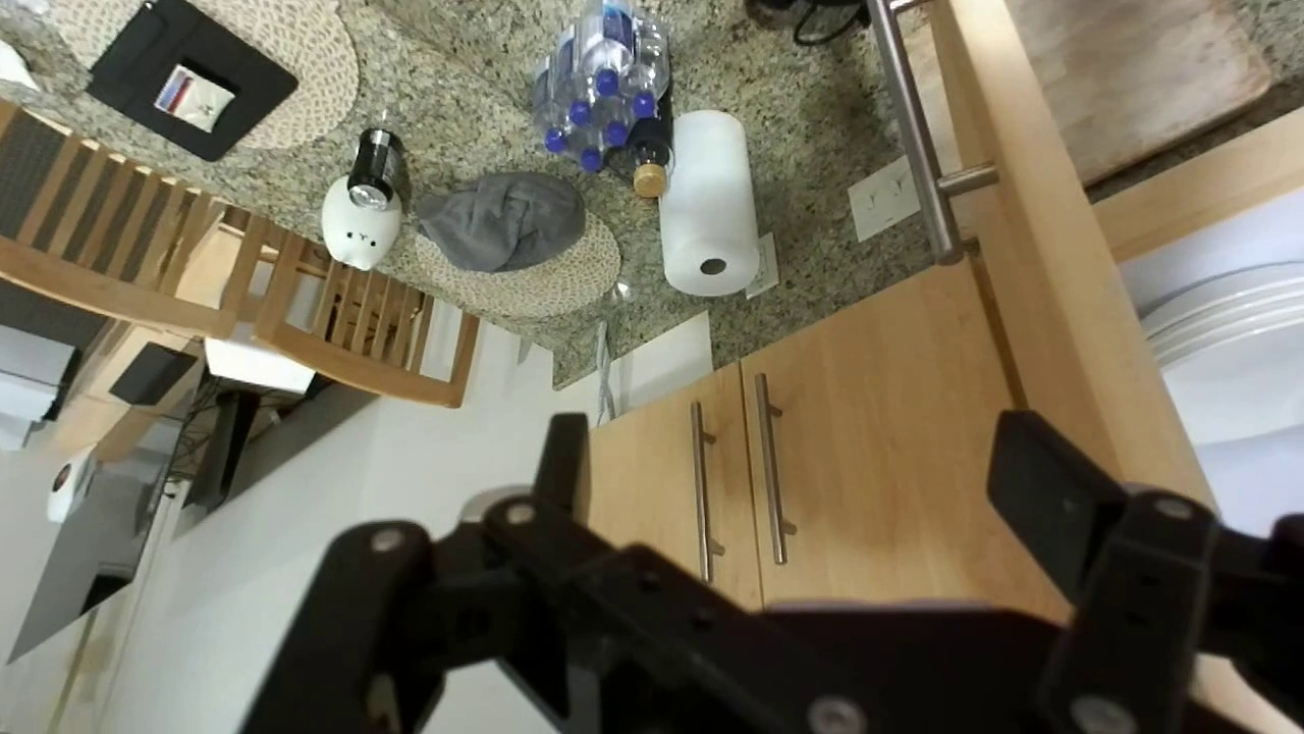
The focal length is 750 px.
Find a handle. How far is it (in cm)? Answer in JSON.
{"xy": [780, 528], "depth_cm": 71.7}
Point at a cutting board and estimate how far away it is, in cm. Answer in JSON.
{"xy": [1147, 64], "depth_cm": 90.5}
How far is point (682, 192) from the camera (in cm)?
119.8
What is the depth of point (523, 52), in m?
1.147
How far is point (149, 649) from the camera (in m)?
3.090
